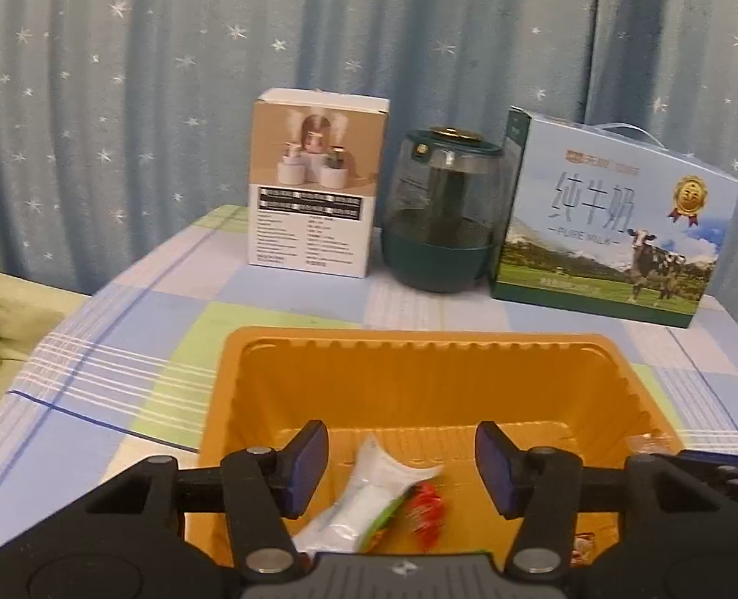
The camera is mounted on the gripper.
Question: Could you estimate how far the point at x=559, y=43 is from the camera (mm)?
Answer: Close to 476 millimeters.

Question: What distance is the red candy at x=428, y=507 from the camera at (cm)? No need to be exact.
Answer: Roughly 23 centimeters.

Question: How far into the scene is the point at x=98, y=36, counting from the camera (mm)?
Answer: The depth is 573 millimeters.

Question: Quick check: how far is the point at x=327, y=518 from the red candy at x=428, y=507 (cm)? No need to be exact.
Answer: I get 6 centimeters.

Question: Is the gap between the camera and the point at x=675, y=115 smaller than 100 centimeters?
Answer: Yes

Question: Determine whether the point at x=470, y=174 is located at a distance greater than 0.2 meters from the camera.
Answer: Yes

